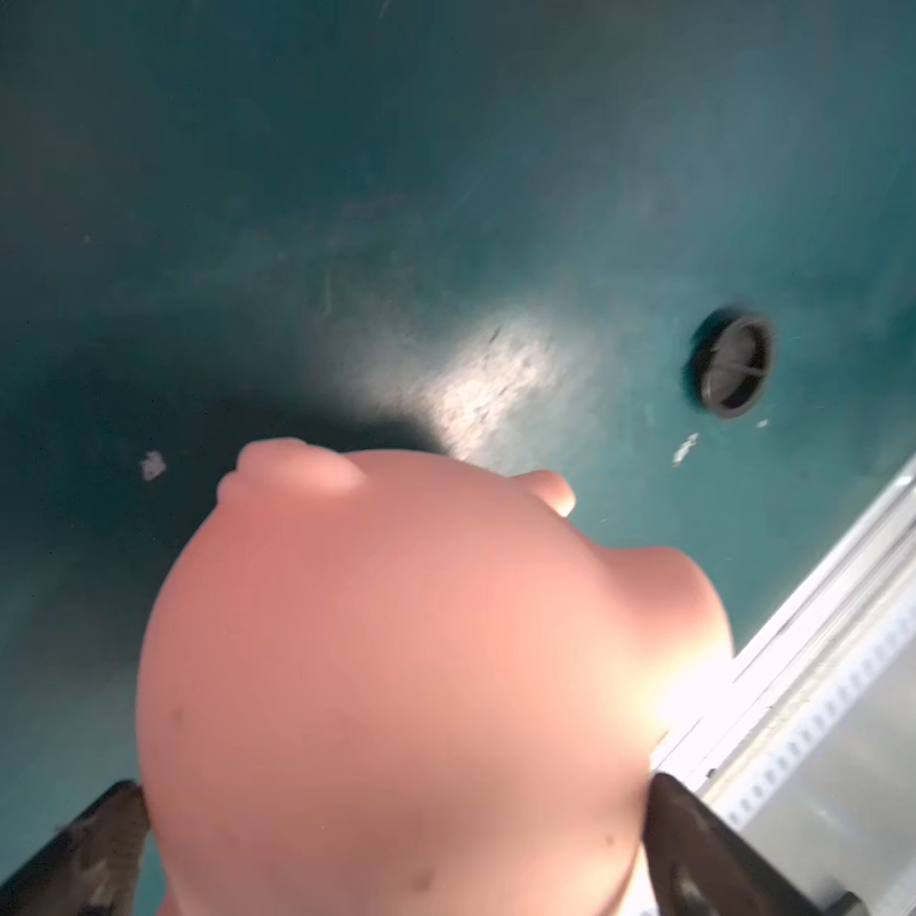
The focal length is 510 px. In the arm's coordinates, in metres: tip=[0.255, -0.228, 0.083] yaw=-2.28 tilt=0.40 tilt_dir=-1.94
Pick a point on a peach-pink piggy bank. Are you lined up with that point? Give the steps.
Peach-pink piggy bank: at (416, 672)
Going straight down, the gripper lands at: (392, 763)
Gap right in the image ≈ 0.000 m
Gap up in the image ≈ 0.028 m
Image right, in the arm's axes = (cos(yaw), sin(yaw)) = (cos(-2.28), sin(-2.28)) = (-0.651, -0.759)
Image up, in the arm's axes = (-sin(yaw), cos(yaw)) = (0.759, -0.651)
Move = gap right · image right + gap up · image up = 0.000 · (-0.651, -0.759) + 0.028 · (0.759, -0.651) = (0.021, -0.018) m
Target = tip + move = (0.255, -0.228) + (0.021, -0.018) = (0.276, -0.246) m
Length of the move = √(0.021² + (-0.018)²) = 0.028 m
Lined up (within 0.02 m)? 0.028 ≥ 0.02, so no
